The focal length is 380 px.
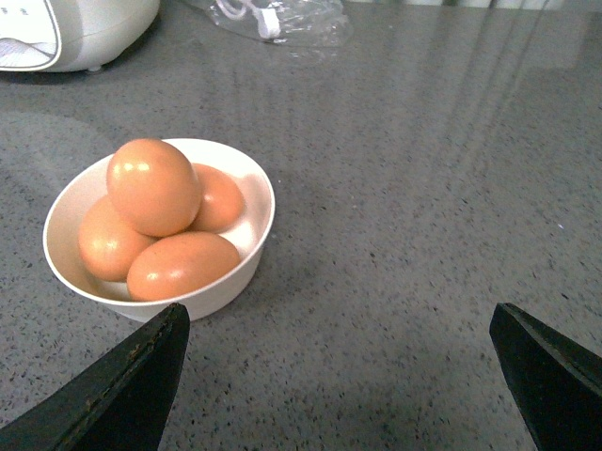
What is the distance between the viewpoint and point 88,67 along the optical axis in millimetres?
369

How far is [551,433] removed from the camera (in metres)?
0.080

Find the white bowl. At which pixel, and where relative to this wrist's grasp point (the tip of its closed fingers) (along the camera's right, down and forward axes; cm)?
(237, 274), offset (-3.9, -0.1, 7.9)

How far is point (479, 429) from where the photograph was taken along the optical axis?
17.7 centimetres

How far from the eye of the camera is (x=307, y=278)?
22.9 cm

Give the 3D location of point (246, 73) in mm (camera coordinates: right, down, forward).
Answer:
(-58, -166, 394)

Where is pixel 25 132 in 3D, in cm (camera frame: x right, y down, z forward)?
(-23.7, -8.4, 31.8)

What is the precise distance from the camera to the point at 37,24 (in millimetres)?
309

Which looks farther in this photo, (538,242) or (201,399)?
(538,242)

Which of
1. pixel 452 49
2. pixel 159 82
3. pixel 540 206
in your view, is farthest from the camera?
pixel 452 49

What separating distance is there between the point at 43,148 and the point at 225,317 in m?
0.225

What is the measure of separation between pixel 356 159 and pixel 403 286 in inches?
4.80

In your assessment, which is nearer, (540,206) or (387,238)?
(387,238)

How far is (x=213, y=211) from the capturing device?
218 mm

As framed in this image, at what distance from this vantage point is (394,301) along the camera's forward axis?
0.220m

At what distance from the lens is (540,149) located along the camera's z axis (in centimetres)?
32.1

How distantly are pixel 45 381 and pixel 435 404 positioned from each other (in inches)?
7.63

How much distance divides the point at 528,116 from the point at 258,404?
0.352 metres
